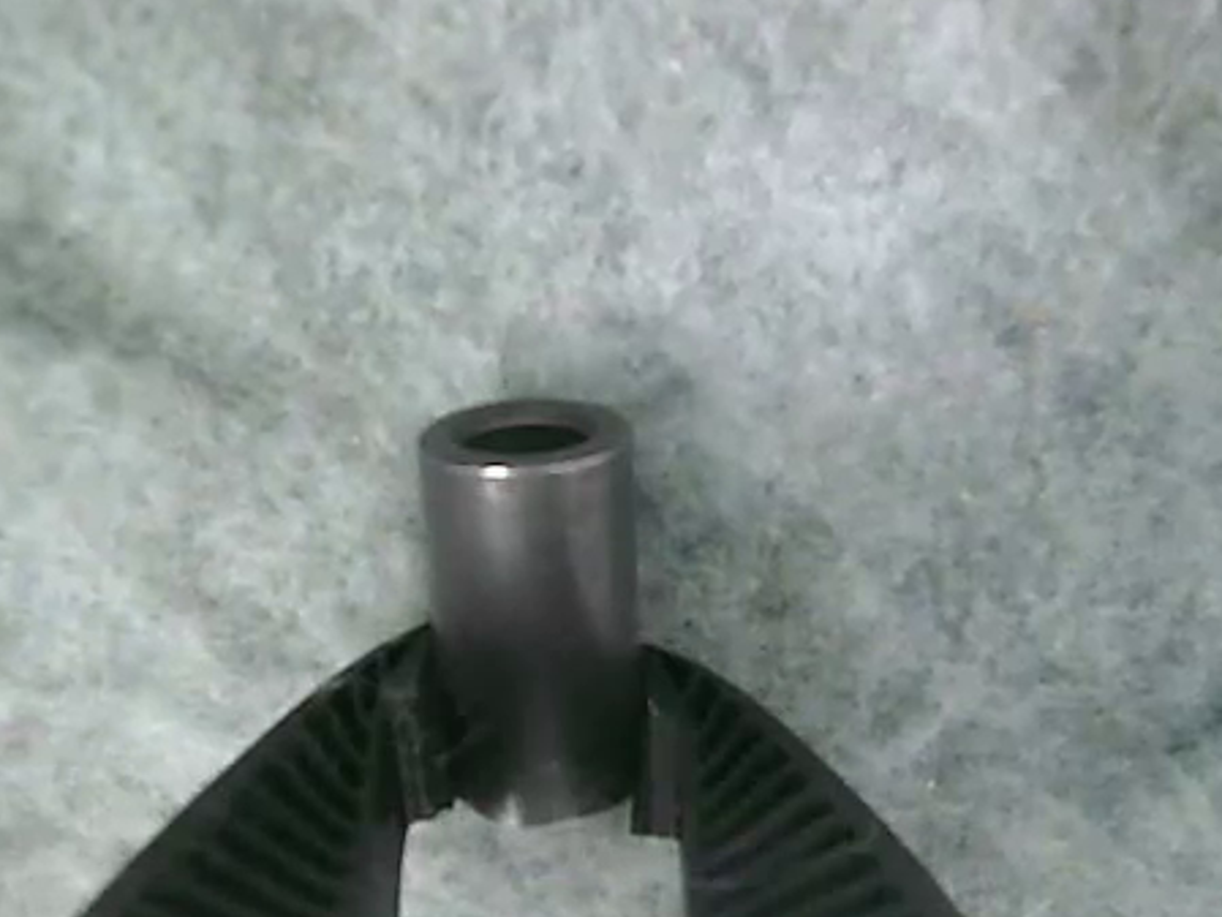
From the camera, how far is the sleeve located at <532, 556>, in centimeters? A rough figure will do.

The sleeve located at <532, 556> sits about 10 centimeters away.

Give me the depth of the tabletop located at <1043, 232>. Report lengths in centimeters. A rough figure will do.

The depth is 12 centimeters.

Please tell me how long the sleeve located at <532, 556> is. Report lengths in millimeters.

Around 39 millimeters, longest side.

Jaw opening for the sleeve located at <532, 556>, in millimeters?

I'd estimate 18 millimeters.

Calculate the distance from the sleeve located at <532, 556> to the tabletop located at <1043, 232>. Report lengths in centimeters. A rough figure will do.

About 6 centimeters, straight-line.

